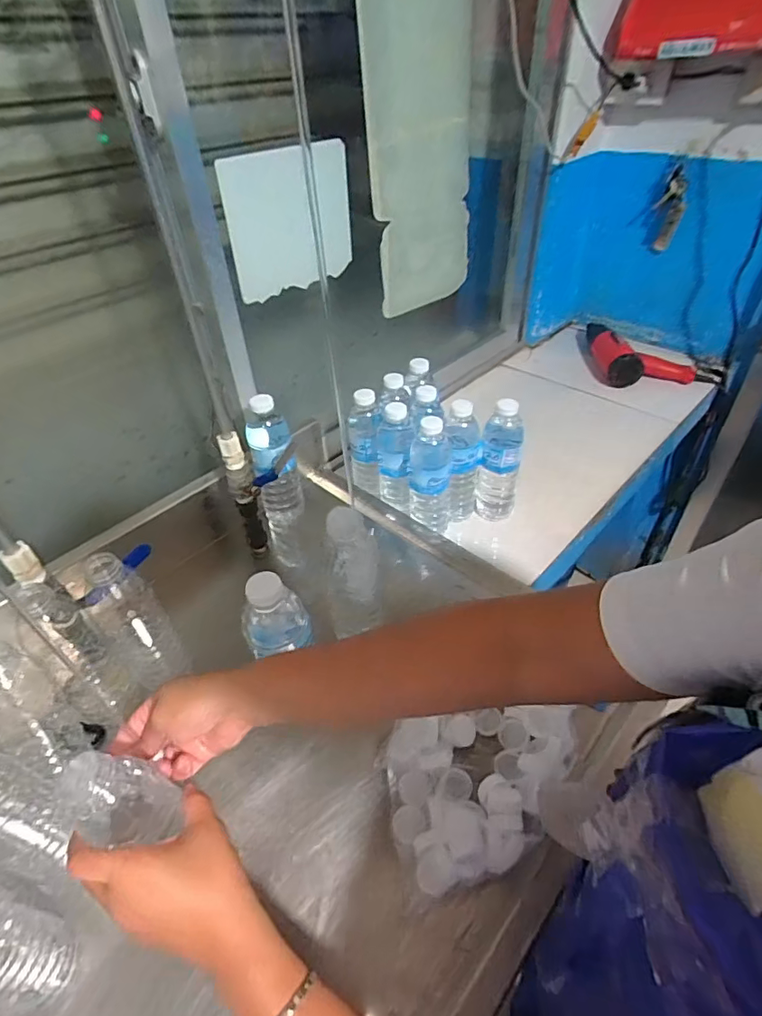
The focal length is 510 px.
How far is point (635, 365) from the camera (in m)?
1.069
